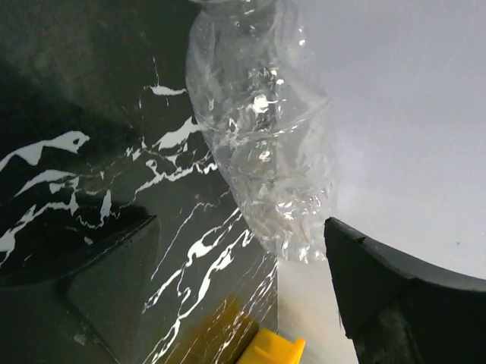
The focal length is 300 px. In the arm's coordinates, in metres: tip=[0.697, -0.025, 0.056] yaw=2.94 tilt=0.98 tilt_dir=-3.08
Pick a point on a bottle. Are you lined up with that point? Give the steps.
Bottle: pixel (250, 32)
Spot straight below the gripper: (186, 196)
Gap right in the image ≈ 0.038 m
Gap up in the image ≈ 0.079 m
Image right, in the arm's axes = (cos(yaw), sin(yaw)) = (cos(2.94), sin(2.94)) = (-0.980, 0.200)
Image up, in the arm's axes = (-sin(yaw), cos(yaw)) = (-0.200, -0.980)
Move = gap right × image right + gap up × image up = 0.038 × (-0.980, 0.200) + 0.079 × (-0.200, -0.980) = (-0.053, -0.070) m
New position = tip + move = (0.697, -0.025) + (-0.053, -0.070) = (0.644, -0.095) m
Distance to move = √((-0.053)² + (-0.070)²) = 0.088 m
Lined up (within 0.02 m)? 0.088 ≥ 0.02, so no
